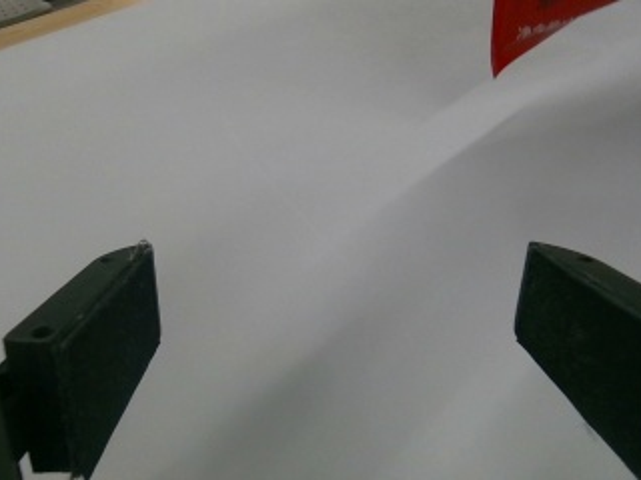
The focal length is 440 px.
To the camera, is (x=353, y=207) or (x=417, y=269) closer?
(x=417, y=269)

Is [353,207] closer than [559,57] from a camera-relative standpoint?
Yes

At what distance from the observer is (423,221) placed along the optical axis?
0.655 feet

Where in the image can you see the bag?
[545, 31]

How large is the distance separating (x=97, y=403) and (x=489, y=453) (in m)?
0.121

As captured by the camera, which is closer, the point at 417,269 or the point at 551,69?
the point at 417,269

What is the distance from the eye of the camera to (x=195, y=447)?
13.9cm

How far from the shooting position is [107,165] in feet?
0.727

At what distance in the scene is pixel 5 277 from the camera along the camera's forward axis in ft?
0.582

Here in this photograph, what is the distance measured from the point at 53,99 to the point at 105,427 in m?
0.256

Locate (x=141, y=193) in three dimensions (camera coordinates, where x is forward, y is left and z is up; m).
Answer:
(0.209, 0.089, 0.023)

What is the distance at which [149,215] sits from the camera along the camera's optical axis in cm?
20.0

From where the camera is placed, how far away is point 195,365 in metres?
0.156

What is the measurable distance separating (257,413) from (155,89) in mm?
211

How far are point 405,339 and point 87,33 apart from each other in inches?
12.49

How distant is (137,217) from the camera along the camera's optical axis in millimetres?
200

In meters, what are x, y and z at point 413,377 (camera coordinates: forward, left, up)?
(0.155, -0.032, -0.048)

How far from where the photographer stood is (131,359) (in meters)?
0.083
